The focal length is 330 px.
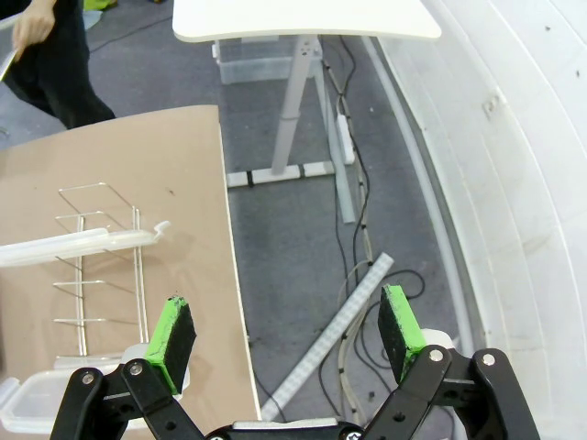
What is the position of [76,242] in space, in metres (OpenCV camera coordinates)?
(-0.179, 0.012, 0.236)

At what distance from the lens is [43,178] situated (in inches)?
16.13

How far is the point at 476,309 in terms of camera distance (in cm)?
127.8

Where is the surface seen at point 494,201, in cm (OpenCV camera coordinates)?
(77.4, -10.0, 112.2)

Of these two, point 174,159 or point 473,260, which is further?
point 473,260

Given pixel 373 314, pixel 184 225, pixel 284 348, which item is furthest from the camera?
pixel 373 314

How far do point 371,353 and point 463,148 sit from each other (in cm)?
93.4

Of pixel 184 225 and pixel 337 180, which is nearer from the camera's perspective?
pixel 184 225

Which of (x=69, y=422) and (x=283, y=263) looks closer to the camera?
(x=69, y=422)

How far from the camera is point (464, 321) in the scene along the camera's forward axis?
1304mm

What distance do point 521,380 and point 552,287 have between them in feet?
1.366

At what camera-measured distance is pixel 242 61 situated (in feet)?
4.915

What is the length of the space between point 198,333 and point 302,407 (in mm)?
997

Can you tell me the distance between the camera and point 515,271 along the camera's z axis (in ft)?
3.429

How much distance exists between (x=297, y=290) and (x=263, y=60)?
110.7 cm

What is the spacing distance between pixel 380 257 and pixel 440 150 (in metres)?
0.582

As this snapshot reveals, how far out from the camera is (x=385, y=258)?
1.387 meters

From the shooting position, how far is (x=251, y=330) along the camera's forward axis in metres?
1.239

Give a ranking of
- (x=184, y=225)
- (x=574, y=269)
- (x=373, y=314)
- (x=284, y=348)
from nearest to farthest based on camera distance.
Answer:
(x=184, y=225) → (x=574, y=269) → (x=284, y=348) → (x=373, y=314)

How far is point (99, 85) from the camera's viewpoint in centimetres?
147.8

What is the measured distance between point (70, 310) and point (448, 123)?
149.6 cm

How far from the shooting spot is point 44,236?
1.258 feet

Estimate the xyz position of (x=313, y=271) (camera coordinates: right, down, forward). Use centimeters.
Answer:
(8.1, 17.9, 134.0)
